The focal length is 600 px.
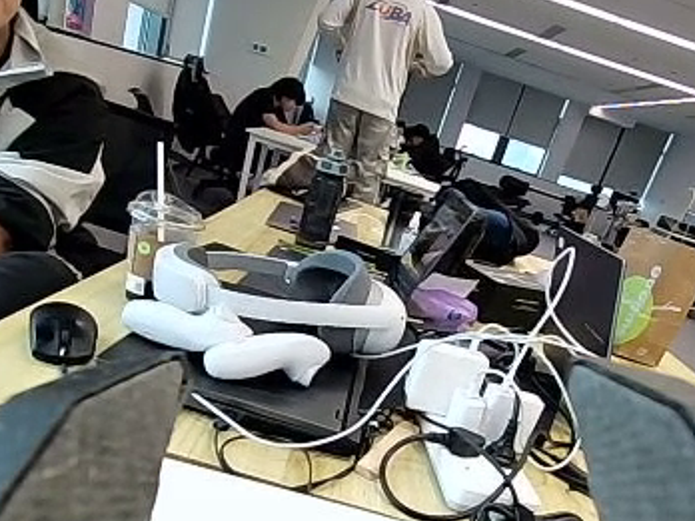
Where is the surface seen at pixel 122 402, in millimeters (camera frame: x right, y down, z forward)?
(-29, 18, 77)

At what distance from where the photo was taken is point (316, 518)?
1.474 feet

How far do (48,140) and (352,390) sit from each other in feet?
2.022

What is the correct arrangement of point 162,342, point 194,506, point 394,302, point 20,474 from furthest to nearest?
point 394,302
point 162,342
point 194,506
point 20,474

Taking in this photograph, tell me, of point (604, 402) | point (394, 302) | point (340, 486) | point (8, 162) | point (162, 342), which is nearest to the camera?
point (604, 402)

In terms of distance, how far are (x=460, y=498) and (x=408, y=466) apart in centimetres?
6.9

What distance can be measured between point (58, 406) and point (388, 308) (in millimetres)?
656

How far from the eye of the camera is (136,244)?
2.533 ft

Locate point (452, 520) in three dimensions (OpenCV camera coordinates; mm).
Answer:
(90, 224, 492)

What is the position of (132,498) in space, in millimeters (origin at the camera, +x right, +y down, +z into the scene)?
(-29, 31, 78)

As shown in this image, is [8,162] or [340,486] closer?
[340,486]

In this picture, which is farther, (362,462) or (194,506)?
(362,462)

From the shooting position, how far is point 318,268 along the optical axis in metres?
0.819

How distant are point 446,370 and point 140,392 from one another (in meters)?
0.571

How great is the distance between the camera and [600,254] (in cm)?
81.7

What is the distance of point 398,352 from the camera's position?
716 mm

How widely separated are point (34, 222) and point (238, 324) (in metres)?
0.435

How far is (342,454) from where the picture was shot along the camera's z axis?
21.98 inches

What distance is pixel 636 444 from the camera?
0.071 metres

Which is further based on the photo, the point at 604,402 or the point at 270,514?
the point at 270,514

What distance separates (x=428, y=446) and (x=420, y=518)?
0.120 meters

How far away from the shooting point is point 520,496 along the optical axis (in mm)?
529

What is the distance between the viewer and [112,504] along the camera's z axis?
2.87 inches
